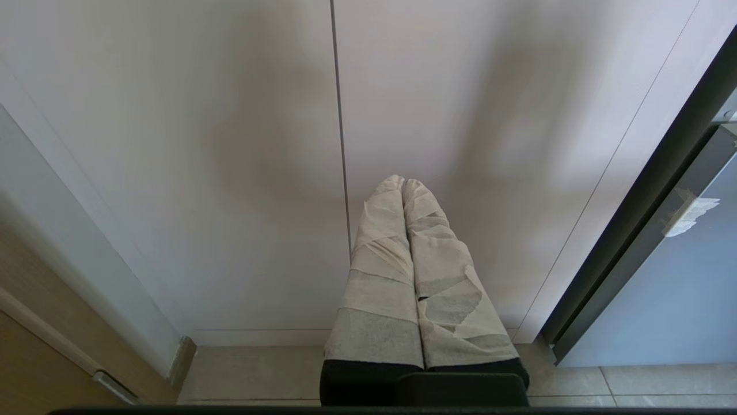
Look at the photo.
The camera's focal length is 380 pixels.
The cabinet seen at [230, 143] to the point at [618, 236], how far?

approximately 780 mm

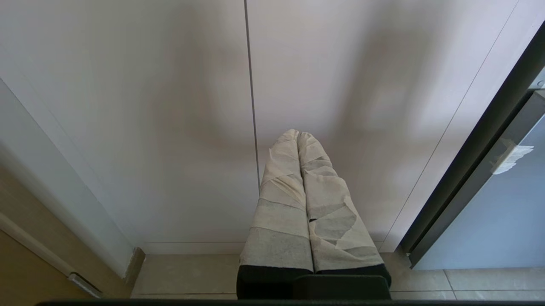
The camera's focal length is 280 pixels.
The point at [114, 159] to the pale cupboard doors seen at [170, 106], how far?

approximately 236 mm

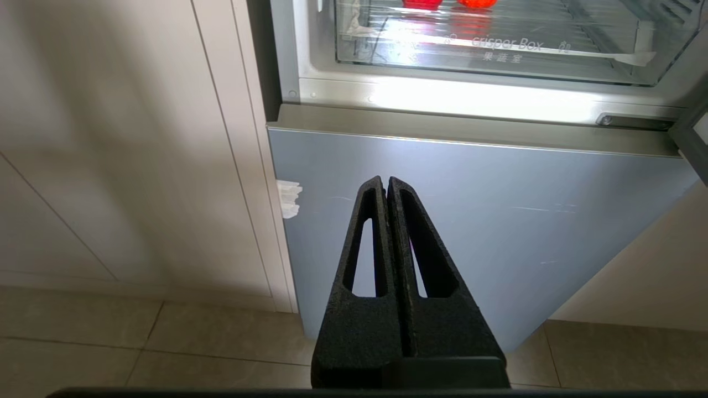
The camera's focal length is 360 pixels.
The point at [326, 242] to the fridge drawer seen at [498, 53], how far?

approximately 421 mm

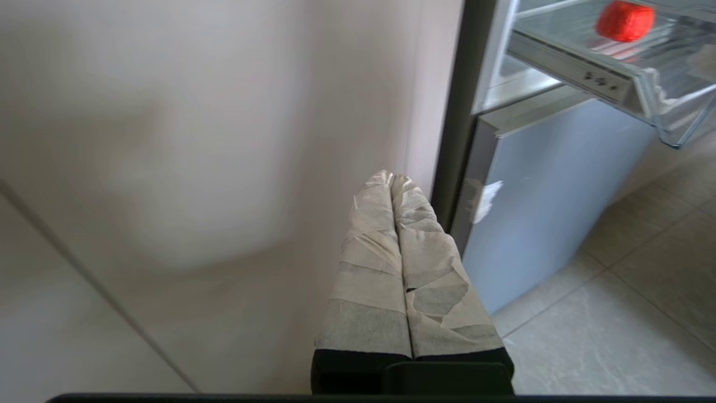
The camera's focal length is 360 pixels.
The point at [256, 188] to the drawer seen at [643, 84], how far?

approximately 499 mm

